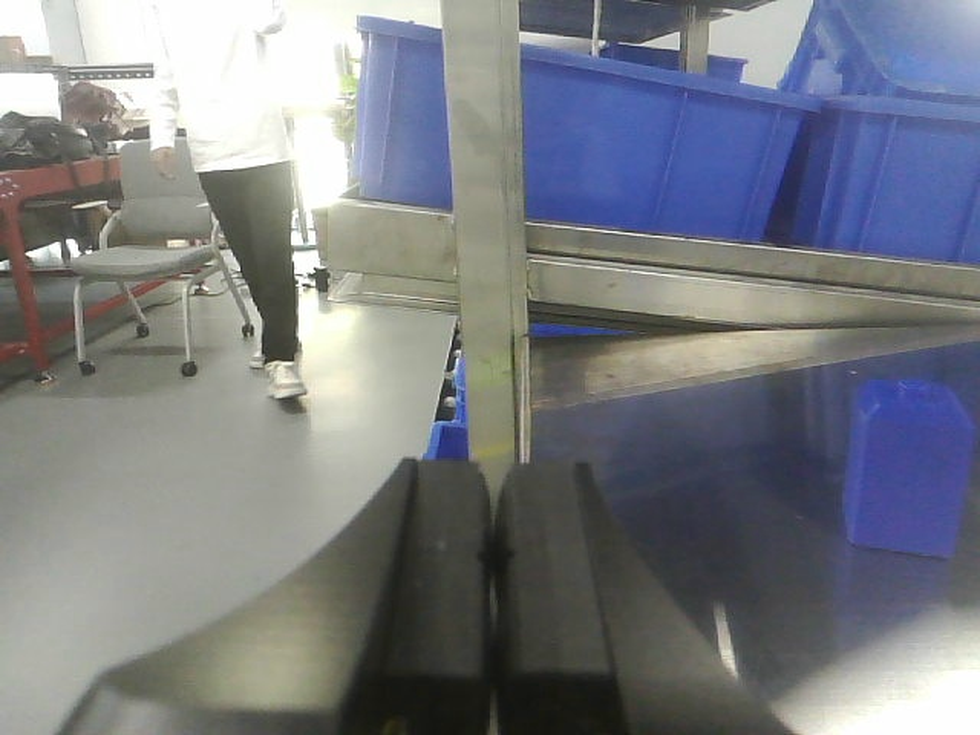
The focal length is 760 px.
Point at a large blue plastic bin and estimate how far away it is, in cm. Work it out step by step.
Location: (890, 187)
Edges: (885, 252), (900, 100)
Apparent size = √((900 − 885)² + (252 − 100)²) = 153 px
True size ≈ 14.6 cm
Depth = focal length × true size / apparent size = 760 × 14.6 / 153 = 72.5 cm
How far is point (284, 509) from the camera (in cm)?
178.5
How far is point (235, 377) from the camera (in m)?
2.677
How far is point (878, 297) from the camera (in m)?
0.716
